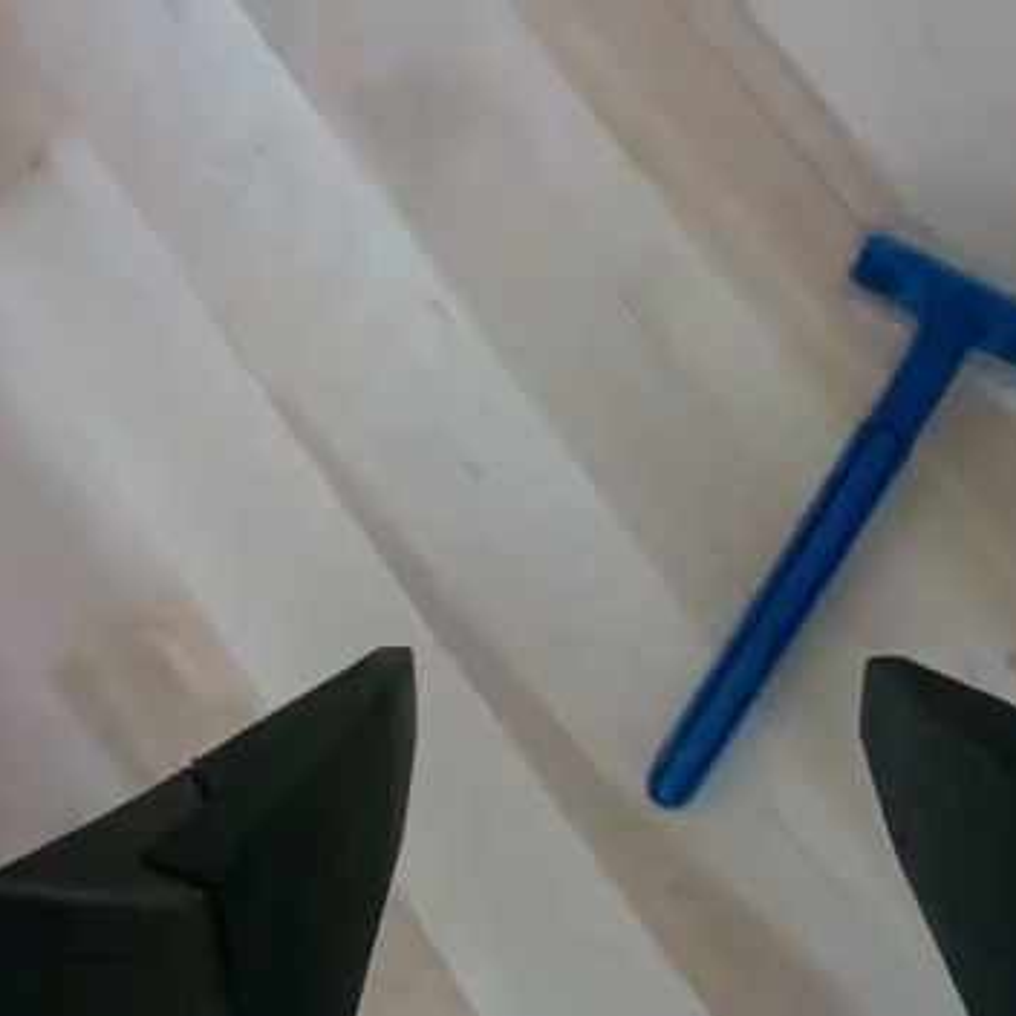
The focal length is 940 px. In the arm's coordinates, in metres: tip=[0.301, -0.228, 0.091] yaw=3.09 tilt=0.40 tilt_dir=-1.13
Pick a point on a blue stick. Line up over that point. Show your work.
Blue stick: pixel (852, 535)
Spot straight below the gripper: (688, 625)
Offset right in the picture ~ 0.031 m
Offset up in the picture ~ 0.019 m
Picture right, in the arm's axes = (cos(yaw), sin(yaw)) = (cos(3.09), sin(3.09)) = (-0.999, 0.052)
Picture up, in the arm's axes = (-sin(yaw), cos(yaw)) = (-0.052, -0.999)
Move = offset right * picture right + offset up * picture up = 0.031 * (-0.999, 0.052) + 0.019 * (-0.052, -0.999) = (-0.032, -0.017) m
New position = tip + move = (0.301, -0.228) + (-0.032, -0.017) = (0.269, -0.245) m
Distance to move = sqrt((-0.032)**2 + (-0.017)**2) = 0.036 m
Already lined up (within 0.02 m)? 0.036 >= 0.02, so no
